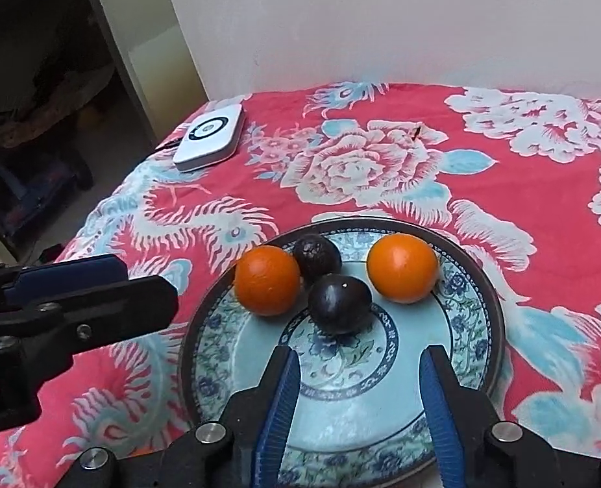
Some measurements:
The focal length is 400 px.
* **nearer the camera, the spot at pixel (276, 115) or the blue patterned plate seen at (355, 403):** blue patterned plate seen at (355, 403)
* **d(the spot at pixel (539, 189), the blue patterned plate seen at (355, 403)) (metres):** 0.171
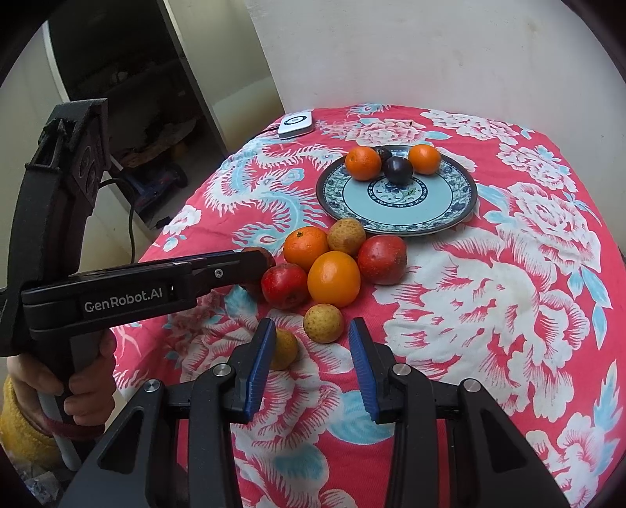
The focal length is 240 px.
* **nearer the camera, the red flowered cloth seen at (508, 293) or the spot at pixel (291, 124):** red flowered cloth seen at (508, 293)
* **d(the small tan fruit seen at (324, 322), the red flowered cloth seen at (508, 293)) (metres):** 0.125
